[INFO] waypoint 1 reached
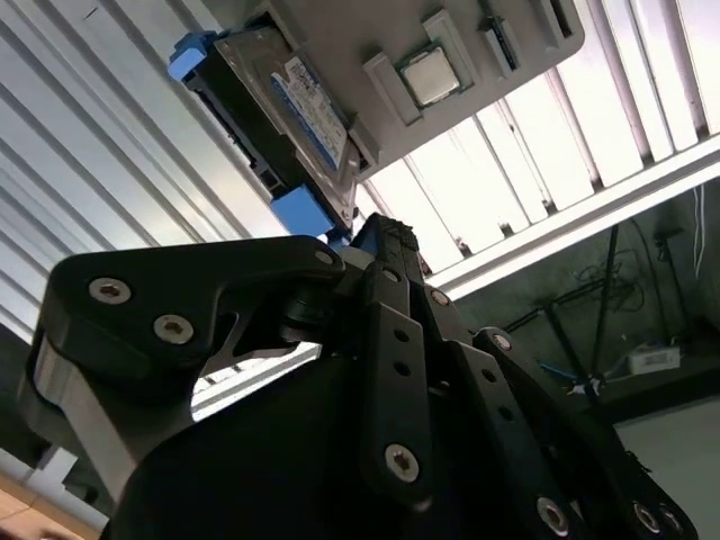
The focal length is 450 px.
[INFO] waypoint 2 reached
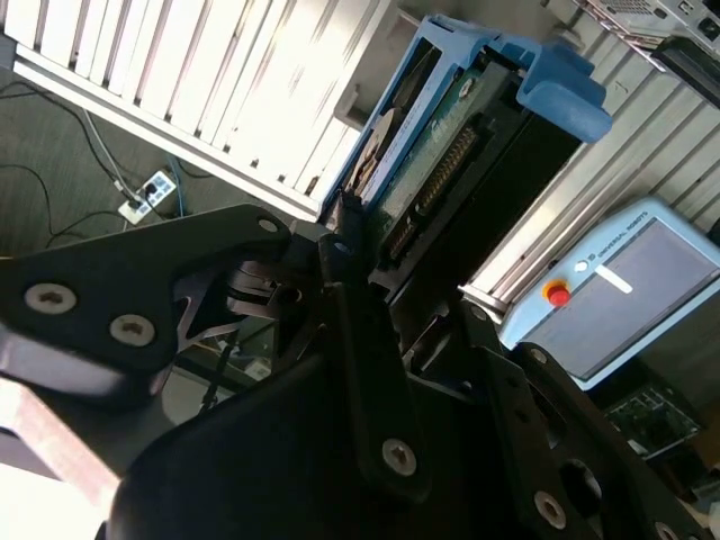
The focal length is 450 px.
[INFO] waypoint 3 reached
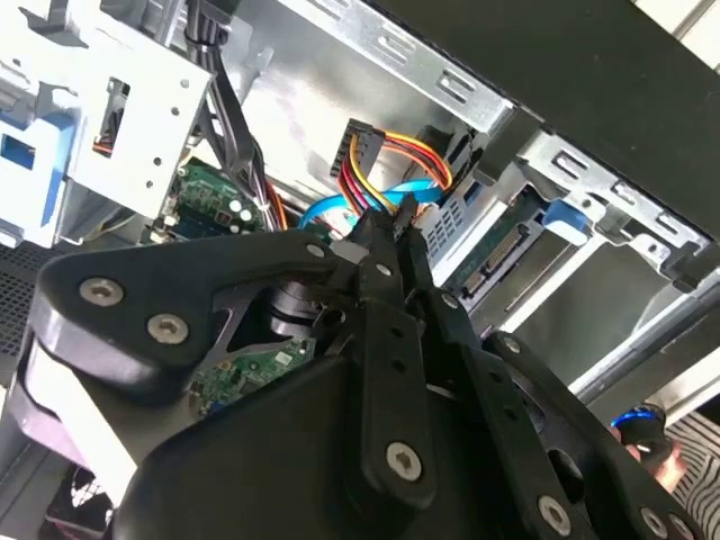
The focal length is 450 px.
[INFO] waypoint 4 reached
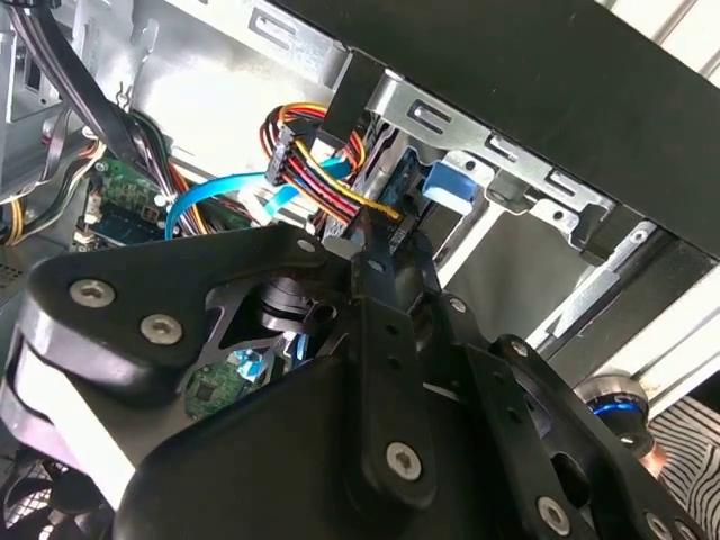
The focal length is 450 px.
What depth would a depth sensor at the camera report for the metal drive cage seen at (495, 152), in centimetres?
About 13 centimetres.
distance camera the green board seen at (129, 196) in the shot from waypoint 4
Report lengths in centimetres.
About 31 centimetres.
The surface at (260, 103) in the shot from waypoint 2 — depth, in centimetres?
About 55 centimetres.
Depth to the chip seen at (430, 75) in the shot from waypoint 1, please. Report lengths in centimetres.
About 31 centimetres.
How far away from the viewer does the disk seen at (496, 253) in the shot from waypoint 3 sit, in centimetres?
About 19 centimetres.
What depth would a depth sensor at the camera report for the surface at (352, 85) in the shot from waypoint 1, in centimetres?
About 32 centimetres.
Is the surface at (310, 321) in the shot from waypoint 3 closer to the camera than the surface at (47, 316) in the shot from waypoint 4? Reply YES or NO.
NO.
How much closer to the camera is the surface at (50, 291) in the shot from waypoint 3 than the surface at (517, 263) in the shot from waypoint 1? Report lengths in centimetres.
34 centimetres.
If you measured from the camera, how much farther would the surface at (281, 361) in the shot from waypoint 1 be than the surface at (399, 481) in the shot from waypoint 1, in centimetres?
About 42 centimetres.
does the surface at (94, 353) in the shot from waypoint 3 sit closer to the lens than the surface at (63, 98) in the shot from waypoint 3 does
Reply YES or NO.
YES.
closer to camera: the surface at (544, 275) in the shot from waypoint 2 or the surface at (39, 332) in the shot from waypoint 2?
The surface at (39, 332) in the shot from waypoint 2.
